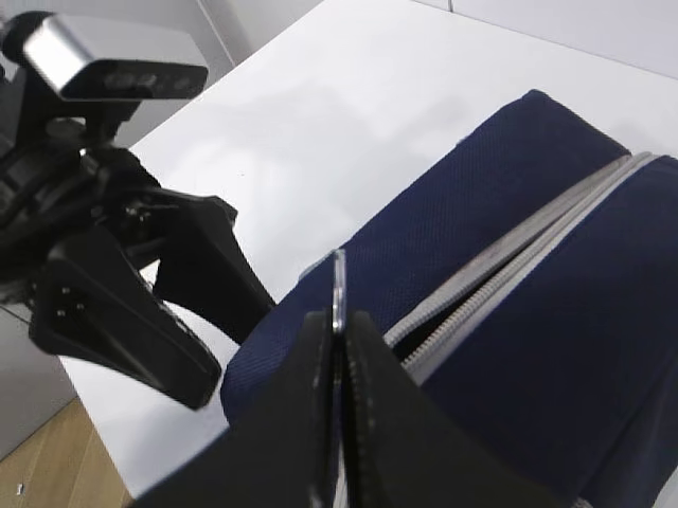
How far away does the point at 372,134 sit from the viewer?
61.0 centimetres

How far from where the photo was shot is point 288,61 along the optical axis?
0.756 metres

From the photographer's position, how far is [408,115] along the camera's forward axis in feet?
2.006

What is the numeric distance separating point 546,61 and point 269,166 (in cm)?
34.1

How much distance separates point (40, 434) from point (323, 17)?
5.044ft

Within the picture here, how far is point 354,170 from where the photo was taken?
1.912ft

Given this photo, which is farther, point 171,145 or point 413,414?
point 171,145

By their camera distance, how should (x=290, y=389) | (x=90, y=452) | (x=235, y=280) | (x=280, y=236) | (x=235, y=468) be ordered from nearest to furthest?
(x=235, y=468), (x=290, y=389), (x=235, y=280), (x=280, y=236), (x=90, y=452)

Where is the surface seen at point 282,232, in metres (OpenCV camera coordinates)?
(-0.063, -0.002, 0.558)

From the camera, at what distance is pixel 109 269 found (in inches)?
7.99

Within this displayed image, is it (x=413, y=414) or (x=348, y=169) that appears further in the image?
(x=348, y=169)

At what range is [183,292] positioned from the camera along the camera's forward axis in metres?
0.256

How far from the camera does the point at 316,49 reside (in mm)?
755

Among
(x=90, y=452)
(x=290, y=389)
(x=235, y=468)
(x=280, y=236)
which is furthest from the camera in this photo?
(x=90, y=452)

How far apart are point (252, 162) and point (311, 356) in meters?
0.571

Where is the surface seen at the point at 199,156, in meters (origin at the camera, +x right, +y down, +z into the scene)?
(-0.186, -0.103, 0.683)

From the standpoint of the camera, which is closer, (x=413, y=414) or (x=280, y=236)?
(x=413, y=414)

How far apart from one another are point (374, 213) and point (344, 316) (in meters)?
0.429

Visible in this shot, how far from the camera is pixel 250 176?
24.81 inches

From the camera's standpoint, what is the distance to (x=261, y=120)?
692 millimetres

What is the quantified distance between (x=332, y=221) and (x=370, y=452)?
481mm

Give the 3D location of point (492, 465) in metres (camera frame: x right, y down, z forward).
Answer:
(0.018, 0.028, 0.064)

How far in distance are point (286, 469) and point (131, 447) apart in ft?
1.498
